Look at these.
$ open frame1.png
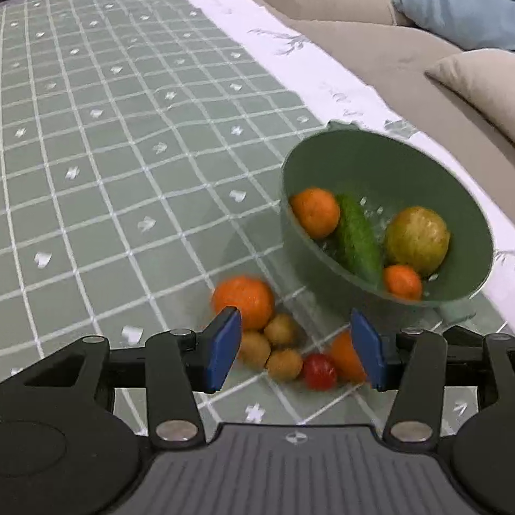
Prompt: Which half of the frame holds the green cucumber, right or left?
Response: right

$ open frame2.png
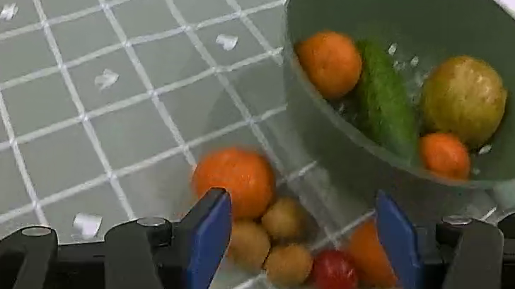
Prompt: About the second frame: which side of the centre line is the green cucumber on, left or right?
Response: right

